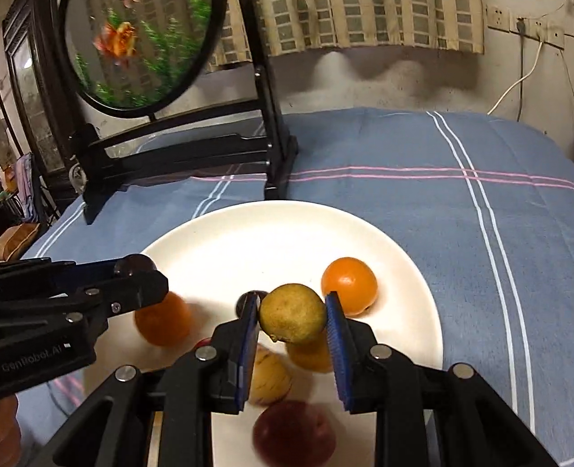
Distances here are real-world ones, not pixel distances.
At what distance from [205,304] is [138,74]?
1.006 ft

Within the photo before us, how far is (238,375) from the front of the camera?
0.072 metres

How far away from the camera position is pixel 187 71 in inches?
10.80

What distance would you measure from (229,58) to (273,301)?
0.845 metres

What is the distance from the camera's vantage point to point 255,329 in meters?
0.102

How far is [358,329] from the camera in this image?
0.302ft

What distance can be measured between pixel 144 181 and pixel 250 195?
23.2 cm

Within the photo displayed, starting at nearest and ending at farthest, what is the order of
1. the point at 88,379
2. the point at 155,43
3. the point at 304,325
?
1. the point at 304,325
2. the point at 88,379
3. the point at 155,43

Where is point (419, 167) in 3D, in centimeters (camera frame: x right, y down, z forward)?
(15.0, -7.5, 28.2)

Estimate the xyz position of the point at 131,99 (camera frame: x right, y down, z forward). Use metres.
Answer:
(-0.221, -0.186, 0.311)

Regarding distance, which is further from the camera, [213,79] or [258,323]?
[213,79]

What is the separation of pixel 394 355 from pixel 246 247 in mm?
186

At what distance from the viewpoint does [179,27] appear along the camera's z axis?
0.775 ft

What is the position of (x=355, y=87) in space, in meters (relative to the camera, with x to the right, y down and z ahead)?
(0.229, -0.491, 0.822)

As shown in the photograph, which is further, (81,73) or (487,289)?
(81,73)

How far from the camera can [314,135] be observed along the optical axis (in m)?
0.397

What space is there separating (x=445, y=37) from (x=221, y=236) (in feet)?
2.588

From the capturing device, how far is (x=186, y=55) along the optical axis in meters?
0.260

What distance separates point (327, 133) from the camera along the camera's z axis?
1.284ft

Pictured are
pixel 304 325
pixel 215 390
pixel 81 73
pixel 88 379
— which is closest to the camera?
pixel 215 390

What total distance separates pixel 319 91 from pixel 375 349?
94.9 centimetres

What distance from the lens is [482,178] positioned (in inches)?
9.48

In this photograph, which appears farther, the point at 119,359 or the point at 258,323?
the point at 119,359
